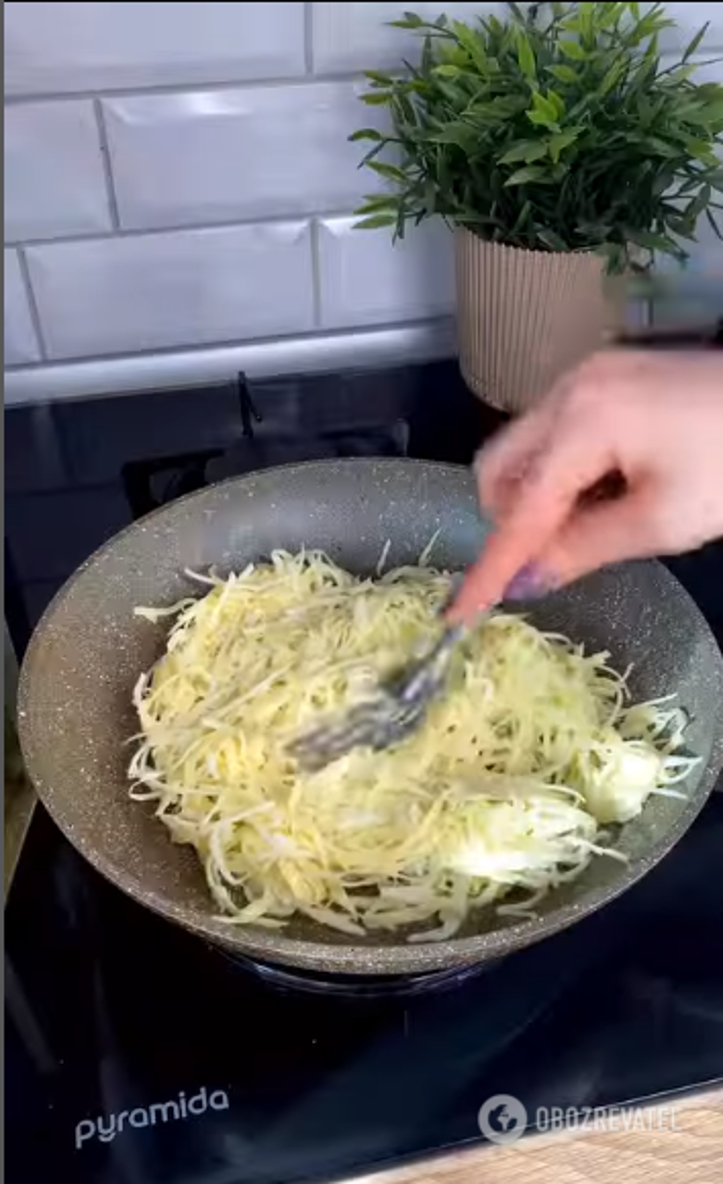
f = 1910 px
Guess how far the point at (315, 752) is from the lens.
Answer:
~32.1 in.
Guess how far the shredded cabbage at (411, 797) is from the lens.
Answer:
~31.9 in.
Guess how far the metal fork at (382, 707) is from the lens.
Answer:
~32.2 in.
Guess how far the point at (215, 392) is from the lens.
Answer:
~43.7 in.
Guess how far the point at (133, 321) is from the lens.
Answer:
~42.8 in.
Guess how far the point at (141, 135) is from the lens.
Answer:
~39.4 in.
